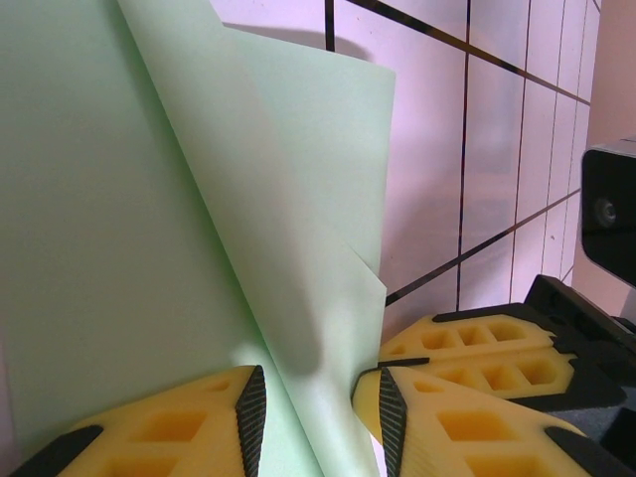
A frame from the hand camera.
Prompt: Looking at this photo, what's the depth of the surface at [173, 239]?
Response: 3.1in

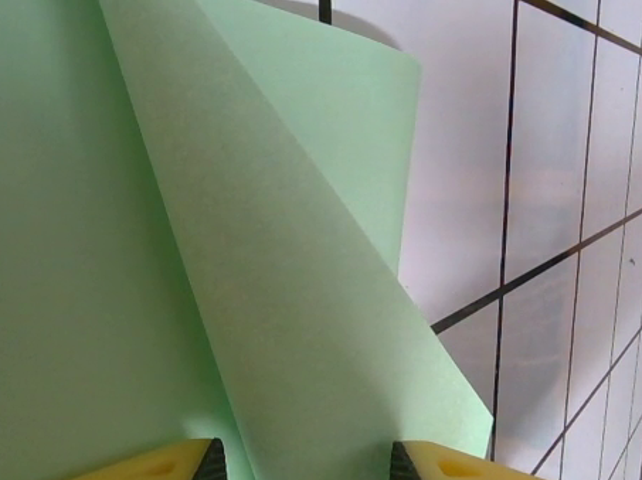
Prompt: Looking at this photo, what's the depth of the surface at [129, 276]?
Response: 3.2in

